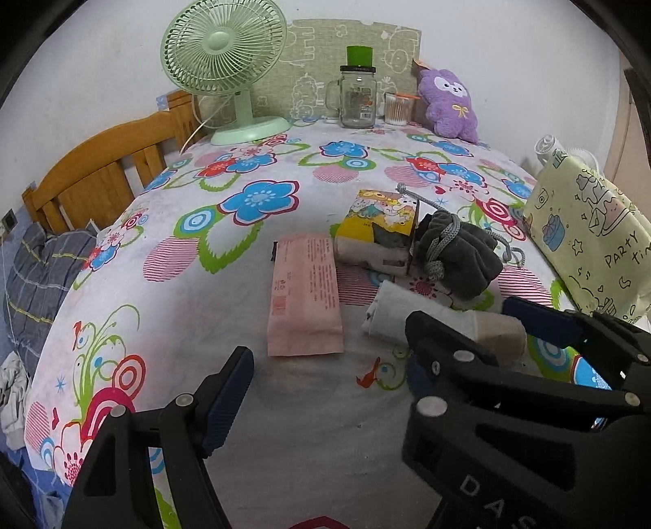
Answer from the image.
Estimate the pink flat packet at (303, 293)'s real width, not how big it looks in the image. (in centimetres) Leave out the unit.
4

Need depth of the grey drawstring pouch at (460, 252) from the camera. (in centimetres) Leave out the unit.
14

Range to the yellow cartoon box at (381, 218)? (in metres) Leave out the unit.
0.16

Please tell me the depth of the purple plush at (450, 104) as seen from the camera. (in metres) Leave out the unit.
0.40

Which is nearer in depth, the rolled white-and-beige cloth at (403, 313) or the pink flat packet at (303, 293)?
rolled white-and-beige cloth

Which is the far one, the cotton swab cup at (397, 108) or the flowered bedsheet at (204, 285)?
cotton swab cup

